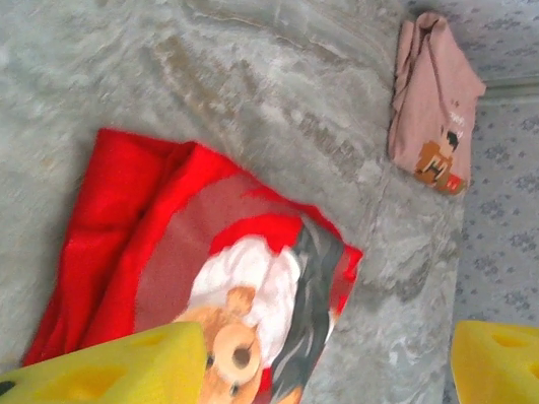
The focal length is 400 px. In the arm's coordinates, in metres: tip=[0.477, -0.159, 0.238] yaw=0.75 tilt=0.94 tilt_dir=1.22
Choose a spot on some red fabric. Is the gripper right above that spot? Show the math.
Red fabric: at (139, 178)
Spot straight below the gripper: (38, 236)
Offset right in the image: about 0.051 m
Offset up in the image: about 0.034 m
Image right, in the arm's axes = (cos(yaw), sin(yaw)) = (cos(0.75), sin(0.75)) = (0.732, 0.682)
Image up, in the arm's axes = (-sin(yaw), cos(yaw)) = (-0.682, 0.732)
Move = offset right * image right + offset up * image up = 0.051 * (0.732, 0.682) + 0.034 * (-0.682, 0.732) = (0.014, 0.060) m
Goal = tip + move = (0.477, -0.159) + (0.014, 0.060) = (0.491, -0.099) m
Distance to move = sqrt(0.014^2 + 0.060^2) = 0.062 m
Lined up (within 0.02 m)? 0.062 >= 0.02, so no
